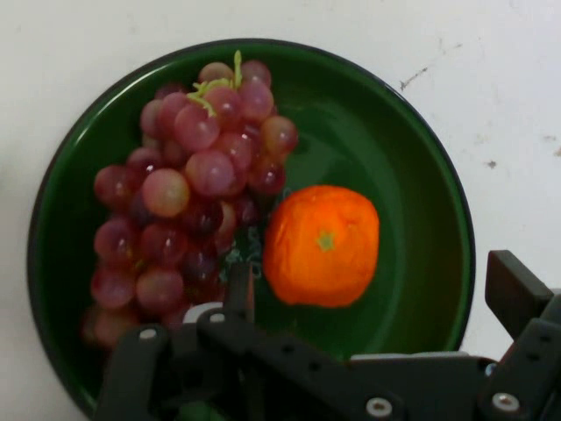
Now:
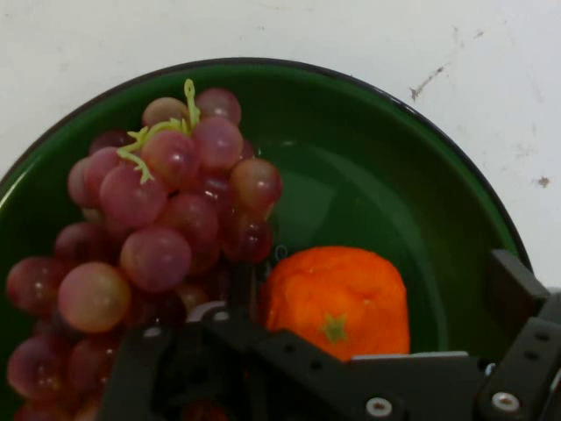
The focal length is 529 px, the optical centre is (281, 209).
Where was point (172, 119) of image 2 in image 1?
[223, 79]
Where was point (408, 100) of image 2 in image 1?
[397, 89]
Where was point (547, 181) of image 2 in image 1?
[494, 164]
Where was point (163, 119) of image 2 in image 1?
[216, 78]
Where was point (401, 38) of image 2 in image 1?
[398, 41]
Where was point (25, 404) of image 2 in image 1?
[102, 266]
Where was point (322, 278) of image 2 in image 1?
[321, 205]
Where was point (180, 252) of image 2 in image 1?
[227, 170]
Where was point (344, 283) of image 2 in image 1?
[336, 211]
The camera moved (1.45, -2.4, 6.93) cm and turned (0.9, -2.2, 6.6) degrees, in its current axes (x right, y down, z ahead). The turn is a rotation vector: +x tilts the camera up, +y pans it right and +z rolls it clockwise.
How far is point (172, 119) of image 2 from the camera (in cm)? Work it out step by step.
In image 1: (223, 79)
Lens distortion: small
Without the rotation = (223, 79) rotated by (-0.9, 2.2, -6.6) degrees = (230, 95)
Disparity in x = 230 - 172 = 58 px
Pixels from centre = 230 - 281 = -51 px
Depth = (focal length × move right - pixels from centre × move ahead) / disparity = (529 × 1.45 - (-51) × 6.93) / 58 = (767.05 - (-353.43)) / 58 = 1120.48 / 58 = 19.3 cm
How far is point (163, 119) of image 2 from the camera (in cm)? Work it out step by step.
In image 1: (216, 78)
Lens distortion: small
Without the rotation = (216, 78) rotated by (-0.9, 2.2, -6.6) degrees = (223, 94)
Disparity in x = 223 - 163 = 60 px
Pixels from centre = 223 - 281 = -58 px
Depth = (focal length × move right - pixels from centre × move ahead) / disparity = (529 × 1.45 - (-58) × 6.93) / 60 = (767.05 - (-401.94)) / 60 = 1168.99 / 60 = 19.5 cm
